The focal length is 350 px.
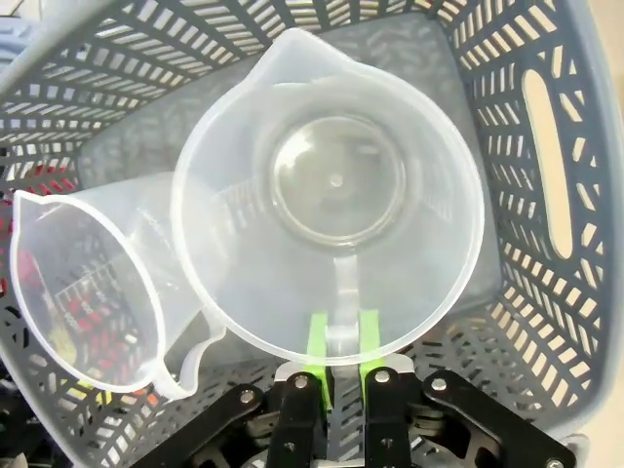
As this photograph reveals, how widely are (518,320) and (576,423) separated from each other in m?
0.085

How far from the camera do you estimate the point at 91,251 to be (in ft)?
0.570

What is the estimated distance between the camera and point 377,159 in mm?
199

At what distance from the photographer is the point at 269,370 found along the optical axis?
0.769ft

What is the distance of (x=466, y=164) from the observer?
0.096 m

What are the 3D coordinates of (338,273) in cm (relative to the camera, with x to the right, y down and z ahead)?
(1.2, 1.8, 18.8)

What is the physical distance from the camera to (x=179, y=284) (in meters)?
0.141

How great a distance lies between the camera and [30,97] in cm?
12.3

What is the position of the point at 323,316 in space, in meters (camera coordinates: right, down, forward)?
(0.003, 0.031, 0.140)

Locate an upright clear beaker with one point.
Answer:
(331, 186)

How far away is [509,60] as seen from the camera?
0.423 feet

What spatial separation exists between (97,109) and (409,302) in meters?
0.208

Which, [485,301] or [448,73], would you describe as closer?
[448,73]

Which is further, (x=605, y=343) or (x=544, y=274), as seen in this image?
(x=544, y=274)

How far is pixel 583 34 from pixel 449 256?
0.092m

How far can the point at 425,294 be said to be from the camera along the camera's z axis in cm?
12.1

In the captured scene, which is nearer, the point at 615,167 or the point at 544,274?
the point at 615,167

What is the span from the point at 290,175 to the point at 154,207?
3.39 inches
